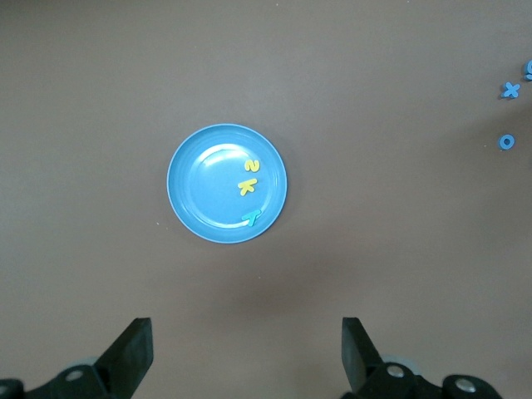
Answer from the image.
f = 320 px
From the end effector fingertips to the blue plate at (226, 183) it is 40 cm.
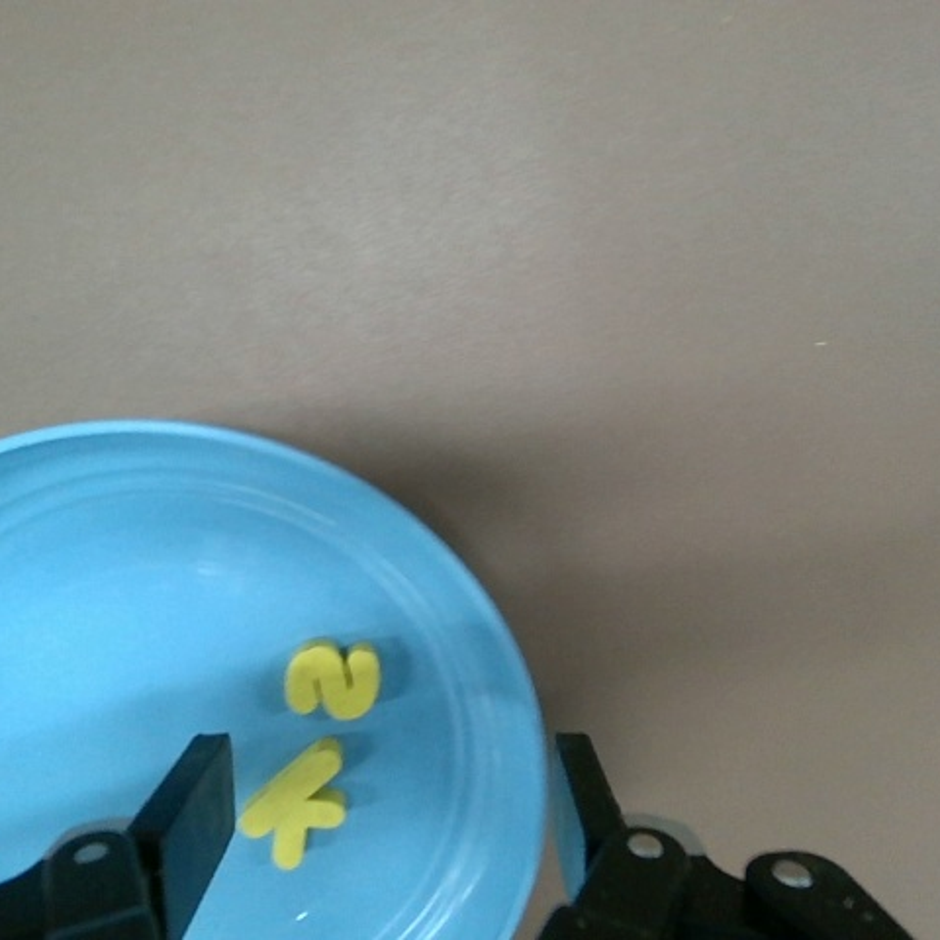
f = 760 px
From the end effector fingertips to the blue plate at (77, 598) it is 9 cm.
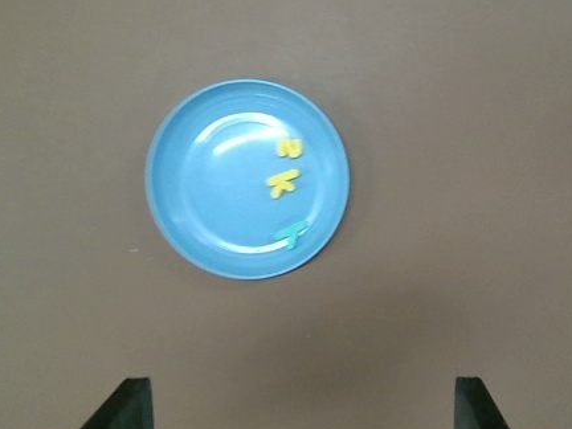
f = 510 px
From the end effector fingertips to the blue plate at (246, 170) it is 38 cm.
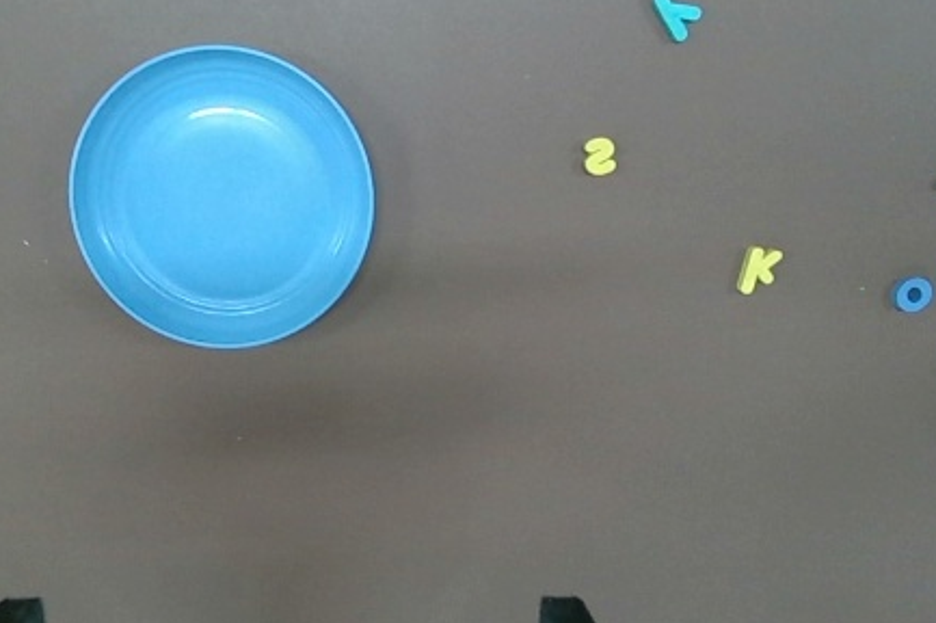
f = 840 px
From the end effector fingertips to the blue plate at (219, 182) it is 42 cm.
